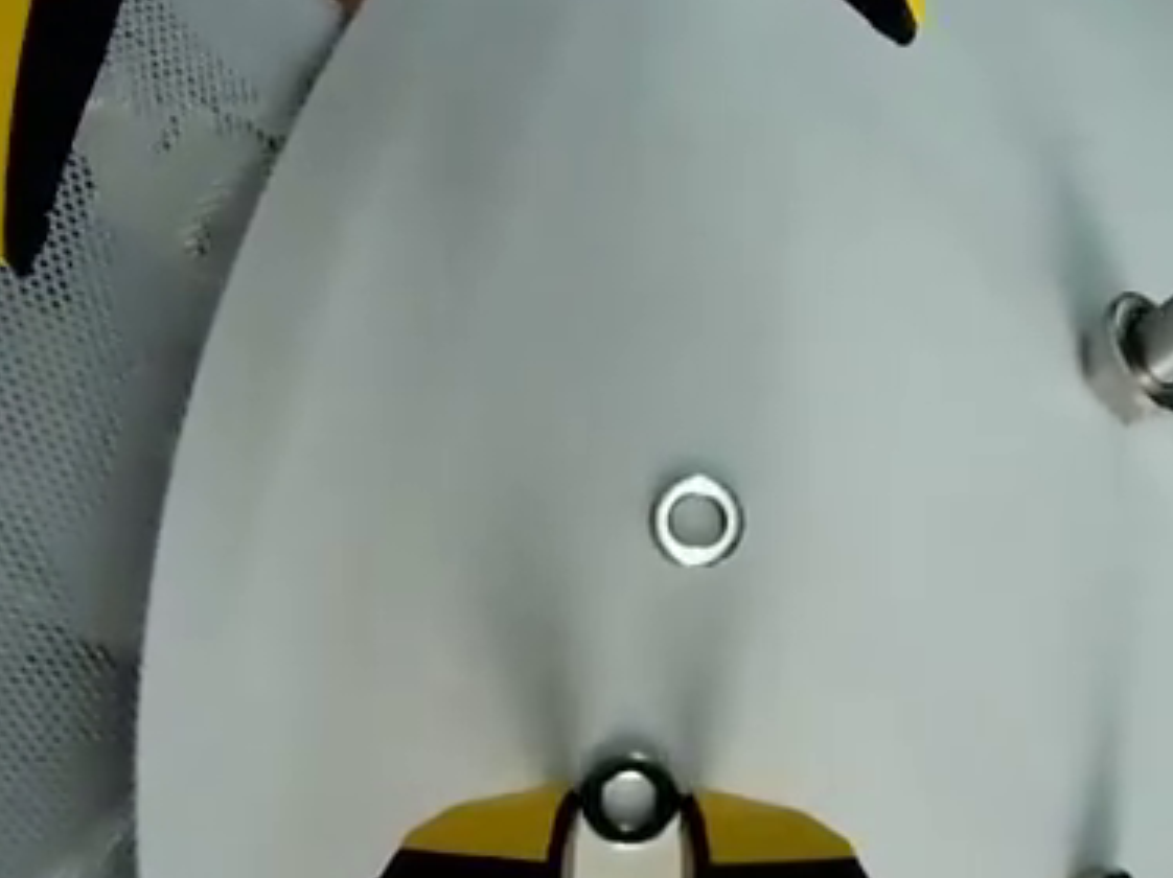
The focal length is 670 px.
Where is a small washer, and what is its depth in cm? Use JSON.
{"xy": [694, 493], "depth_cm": 13.4}
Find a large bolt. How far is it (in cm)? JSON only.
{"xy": [1143, 352], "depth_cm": 12.4}
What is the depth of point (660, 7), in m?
0.176
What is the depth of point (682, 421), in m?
0.139
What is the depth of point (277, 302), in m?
0.148
